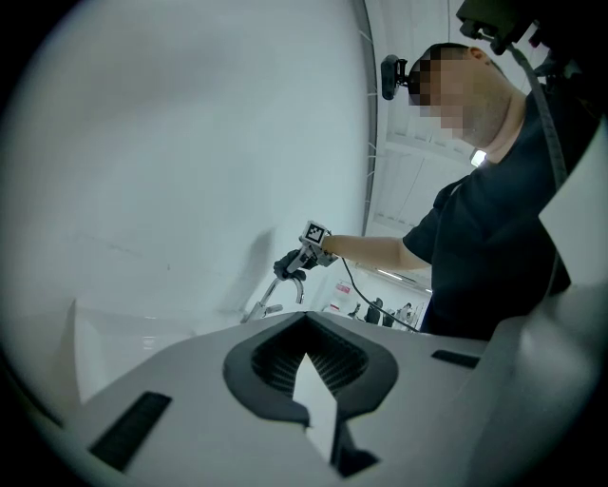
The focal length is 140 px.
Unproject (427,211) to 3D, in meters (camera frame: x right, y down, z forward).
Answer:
(2.325, -0.554, 2.193)

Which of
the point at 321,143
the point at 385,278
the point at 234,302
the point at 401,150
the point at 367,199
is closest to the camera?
the point at 234,302

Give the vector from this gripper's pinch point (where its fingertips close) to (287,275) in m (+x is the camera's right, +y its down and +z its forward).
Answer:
(-0.061, 0.064, 0.377)

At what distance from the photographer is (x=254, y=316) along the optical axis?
0.512 meters

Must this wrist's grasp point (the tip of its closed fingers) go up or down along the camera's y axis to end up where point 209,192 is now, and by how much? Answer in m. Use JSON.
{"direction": "up", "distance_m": 0.166}

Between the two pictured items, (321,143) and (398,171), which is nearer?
(321,143)

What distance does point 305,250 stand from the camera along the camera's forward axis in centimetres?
47.4

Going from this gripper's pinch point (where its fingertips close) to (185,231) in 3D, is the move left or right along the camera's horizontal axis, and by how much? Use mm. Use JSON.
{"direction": "left", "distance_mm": 269}

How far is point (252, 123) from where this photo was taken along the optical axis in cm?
30.9

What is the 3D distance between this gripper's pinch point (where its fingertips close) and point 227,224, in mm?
347

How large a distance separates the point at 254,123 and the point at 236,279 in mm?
476

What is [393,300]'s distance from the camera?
594.2 centimetres

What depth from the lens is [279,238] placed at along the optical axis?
602mm

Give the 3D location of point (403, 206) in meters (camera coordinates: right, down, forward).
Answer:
(1.961, -0.671, 2.457)

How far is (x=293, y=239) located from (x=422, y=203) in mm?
2670

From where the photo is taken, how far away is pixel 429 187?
5.709 ft

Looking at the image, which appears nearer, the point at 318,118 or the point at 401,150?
the point at 318,118

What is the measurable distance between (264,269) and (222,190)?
1.163 feet

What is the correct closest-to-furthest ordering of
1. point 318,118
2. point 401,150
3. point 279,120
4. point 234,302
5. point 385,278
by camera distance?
point 279,120
point 234,302
point 318,118
point 401,150
point 385,278

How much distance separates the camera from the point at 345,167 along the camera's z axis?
104.3cm

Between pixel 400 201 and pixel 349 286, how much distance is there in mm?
2100

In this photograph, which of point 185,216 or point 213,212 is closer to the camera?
point 185,216

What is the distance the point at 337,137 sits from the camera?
29.92 inches

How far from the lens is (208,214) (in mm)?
309

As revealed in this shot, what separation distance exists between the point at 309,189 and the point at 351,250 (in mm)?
391

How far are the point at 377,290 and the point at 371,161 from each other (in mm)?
6395

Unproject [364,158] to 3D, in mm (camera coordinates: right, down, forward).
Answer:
(743, -1004, 1534)
